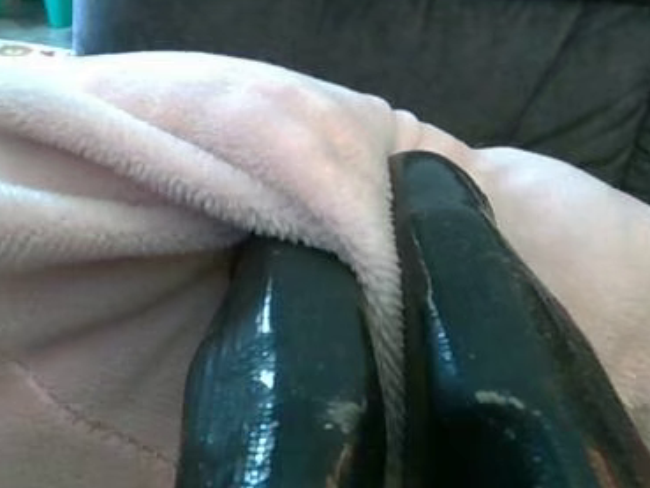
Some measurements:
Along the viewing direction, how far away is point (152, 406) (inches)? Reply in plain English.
The distance from the camera to point (152, 406) is 3.3 inches.
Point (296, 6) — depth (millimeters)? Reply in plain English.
The distance from the camera to point (296, 6) is 775 millimeters.
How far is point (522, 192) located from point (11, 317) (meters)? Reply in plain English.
distance from point (522, 192) to point (11, 317) is roughly 0.068 meters
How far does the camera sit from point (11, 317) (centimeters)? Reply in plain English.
The range from the camera to point (11, 317) is 7.9 centimeters.
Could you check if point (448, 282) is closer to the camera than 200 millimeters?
Yes
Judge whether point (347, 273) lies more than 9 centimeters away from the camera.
No
